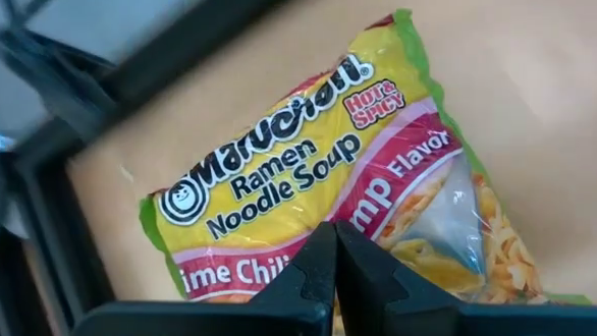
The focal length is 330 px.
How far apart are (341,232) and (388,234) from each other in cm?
1.6

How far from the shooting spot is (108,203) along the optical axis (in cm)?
18.4

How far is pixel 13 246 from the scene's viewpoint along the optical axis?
0.184 metres

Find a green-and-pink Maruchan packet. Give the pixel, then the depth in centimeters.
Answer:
(309, 173), 10.9 centimeters

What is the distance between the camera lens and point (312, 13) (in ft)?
0.481

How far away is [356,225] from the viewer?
10.1cm

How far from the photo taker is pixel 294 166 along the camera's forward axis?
11.0cm

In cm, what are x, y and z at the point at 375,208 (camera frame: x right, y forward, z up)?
(2.4, 10.1, -1.2)

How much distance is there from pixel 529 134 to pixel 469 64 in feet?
0.114

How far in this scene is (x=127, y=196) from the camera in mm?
179

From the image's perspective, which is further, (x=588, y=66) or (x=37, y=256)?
(x=37, y=256)

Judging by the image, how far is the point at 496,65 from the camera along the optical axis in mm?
125

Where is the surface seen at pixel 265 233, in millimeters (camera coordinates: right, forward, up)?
(-11, 108, -22)

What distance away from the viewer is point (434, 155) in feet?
0.329

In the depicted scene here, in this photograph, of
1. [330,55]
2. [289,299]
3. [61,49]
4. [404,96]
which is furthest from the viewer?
[61,49]

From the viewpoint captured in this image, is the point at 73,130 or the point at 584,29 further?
the point at 73,130

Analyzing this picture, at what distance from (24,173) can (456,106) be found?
21.6 centimetres

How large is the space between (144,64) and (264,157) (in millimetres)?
90
